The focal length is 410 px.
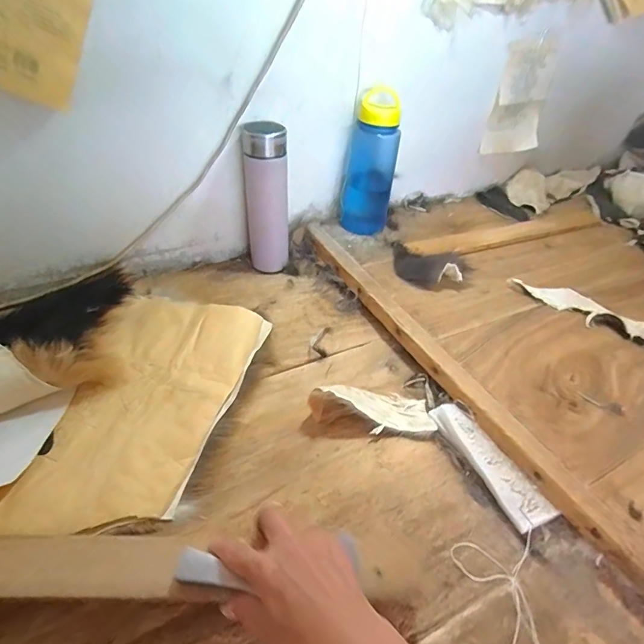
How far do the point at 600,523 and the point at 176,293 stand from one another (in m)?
0.588

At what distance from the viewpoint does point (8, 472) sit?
1.306 ft

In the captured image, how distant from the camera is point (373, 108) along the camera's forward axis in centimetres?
62.9

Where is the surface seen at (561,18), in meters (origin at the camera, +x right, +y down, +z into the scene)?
(0.424, -0.536, 0.732)

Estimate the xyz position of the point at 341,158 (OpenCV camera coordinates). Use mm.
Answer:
(33, -277, 700)

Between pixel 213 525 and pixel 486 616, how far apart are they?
0.823 feet

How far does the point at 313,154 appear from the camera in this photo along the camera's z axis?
68.1cm

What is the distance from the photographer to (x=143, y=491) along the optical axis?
39.9 cm

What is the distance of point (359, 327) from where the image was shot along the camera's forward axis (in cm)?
61.6

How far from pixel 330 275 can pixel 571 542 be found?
46.2cm

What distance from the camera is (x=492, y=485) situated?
42.2 cm

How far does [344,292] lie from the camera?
65.0 centimetres

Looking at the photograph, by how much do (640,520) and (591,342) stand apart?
254 millimetres

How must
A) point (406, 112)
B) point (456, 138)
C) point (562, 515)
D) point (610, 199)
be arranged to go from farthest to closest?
point (610, 199), point (456, 138), point (406, 112), point (562, 515)

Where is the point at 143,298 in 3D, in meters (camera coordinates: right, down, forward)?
(-0.262, -0.035, 0.608)

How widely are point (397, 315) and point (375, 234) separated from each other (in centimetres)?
22.5

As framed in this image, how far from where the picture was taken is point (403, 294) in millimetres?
619

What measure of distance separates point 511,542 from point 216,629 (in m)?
0.276

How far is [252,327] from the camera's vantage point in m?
0.568

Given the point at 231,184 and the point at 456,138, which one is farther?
the point at 456,138

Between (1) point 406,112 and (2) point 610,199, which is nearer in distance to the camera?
(1) point 406,112

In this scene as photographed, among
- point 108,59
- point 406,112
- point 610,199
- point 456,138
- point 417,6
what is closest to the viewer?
point 108,59

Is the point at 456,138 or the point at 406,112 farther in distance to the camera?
the point at 456,138
